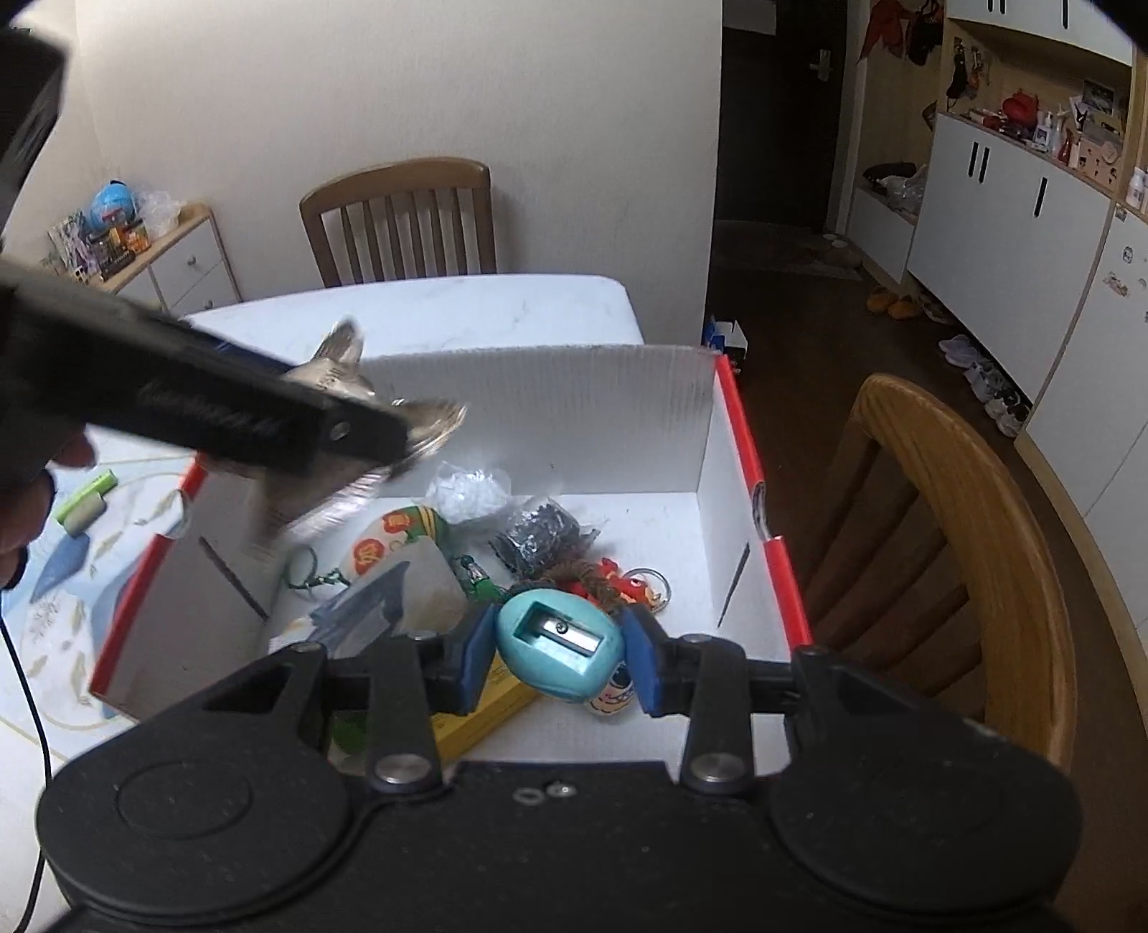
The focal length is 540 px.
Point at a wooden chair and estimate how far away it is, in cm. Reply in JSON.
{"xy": [962, 517], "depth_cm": 33.1}
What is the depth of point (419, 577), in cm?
22.5
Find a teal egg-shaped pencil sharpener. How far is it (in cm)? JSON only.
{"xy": [559, 646], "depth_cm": 12.9}
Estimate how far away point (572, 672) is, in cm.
12.4
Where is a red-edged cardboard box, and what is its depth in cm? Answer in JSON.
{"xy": [740, 432], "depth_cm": 23.0}
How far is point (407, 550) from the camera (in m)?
0.237
